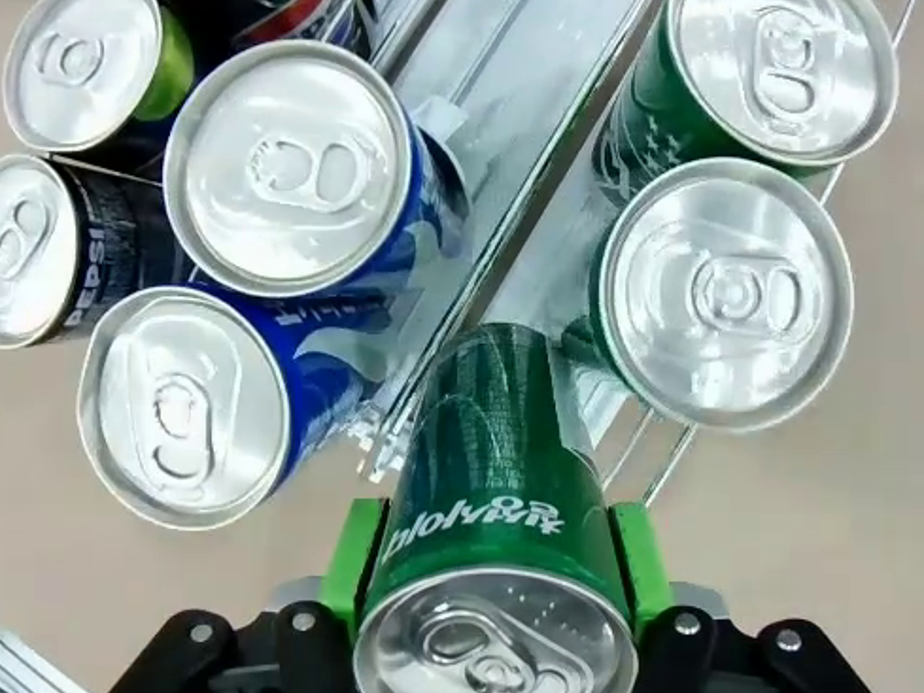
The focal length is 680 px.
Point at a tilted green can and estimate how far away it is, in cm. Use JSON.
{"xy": [482, 446], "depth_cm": 13.3}
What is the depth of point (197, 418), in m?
0.13
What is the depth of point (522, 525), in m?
0.11
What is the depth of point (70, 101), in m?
0.14
